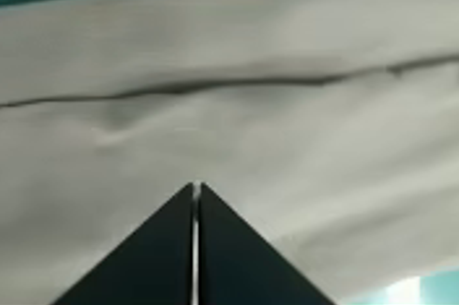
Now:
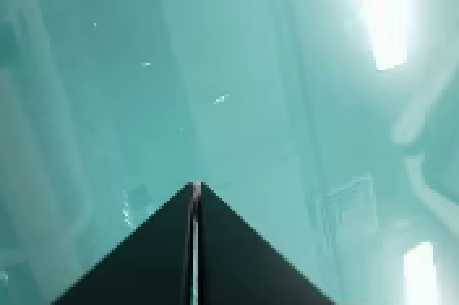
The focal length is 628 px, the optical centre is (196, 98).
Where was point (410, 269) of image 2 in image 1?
out of view
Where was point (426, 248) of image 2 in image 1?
out of view
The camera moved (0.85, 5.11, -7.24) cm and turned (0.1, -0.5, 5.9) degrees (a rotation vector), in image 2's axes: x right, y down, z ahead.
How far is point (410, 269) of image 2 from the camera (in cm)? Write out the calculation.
Match in image 1: out of view, so can't triangulate
Depth ≈ 47.2 cm
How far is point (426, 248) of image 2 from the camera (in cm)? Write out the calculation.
Match in image 1: out of view, so can't triangulate
Depth ≈ 47.4 cm
